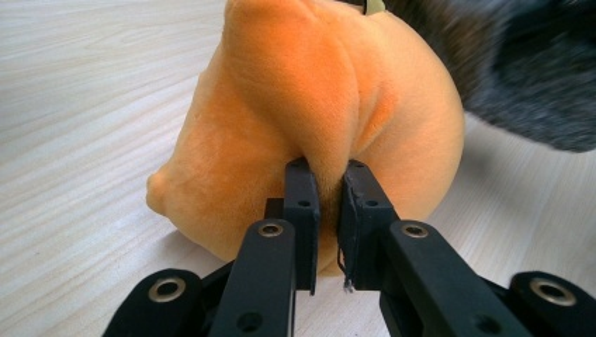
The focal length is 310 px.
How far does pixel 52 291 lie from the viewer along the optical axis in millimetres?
134

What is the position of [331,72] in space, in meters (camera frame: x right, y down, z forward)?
(0.010, -0.029, 0.091)

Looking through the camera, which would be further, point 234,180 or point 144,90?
point 144,90

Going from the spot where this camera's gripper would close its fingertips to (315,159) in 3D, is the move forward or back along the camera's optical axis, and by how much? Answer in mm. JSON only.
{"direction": "back", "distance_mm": 18}

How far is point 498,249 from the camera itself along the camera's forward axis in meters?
0.21

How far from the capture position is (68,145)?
0.584 ft

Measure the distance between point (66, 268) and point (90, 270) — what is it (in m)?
0.01

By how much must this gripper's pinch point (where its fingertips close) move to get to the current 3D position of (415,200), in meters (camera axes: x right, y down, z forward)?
(0.038, 0.005, 0.010)

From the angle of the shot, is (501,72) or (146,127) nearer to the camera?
(501,72)

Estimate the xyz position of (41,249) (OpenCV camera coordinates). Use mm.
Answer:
(-121, 38, 143)

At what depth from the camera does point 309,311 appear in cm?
15.6

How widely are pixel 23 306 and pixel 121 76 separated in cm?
15.6

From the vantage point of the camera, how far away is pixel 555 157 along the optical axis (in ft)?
0.97

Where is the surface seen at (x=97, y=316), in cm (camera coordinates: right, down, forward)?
(-8.8, 6.5, 13.3)

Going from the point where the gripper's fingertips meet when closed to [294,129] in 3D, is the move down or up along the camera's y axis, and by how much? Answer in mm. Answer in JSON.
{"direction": "up", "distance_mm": 19}

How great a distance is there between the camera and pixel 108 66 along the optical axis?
22.4cm

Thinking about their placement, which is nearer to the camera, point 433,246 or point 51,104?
point 433,246

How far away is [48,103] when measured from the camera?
0.629 ft

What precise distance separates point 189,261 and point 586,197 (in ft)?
1.09

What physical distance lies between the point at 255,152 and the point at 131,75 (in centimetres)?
17.6

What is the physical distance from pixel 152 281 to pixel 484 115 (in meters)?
0.20

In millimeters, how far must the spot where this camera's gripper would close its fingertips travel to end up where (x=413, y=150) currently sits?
38

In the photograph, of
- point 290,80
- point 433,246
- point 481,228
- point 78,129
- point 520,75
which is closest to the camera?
point 433,246

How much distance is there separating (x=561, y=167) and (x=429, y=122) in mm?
263

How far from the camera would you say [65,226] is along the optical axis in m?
0.15

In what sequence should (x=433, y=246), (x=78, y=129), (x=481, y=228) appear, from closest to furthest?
(x=433, y=246) → (x=78, y=129) → (x=481, y=228)

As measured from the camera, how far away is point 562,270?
0.21 metres
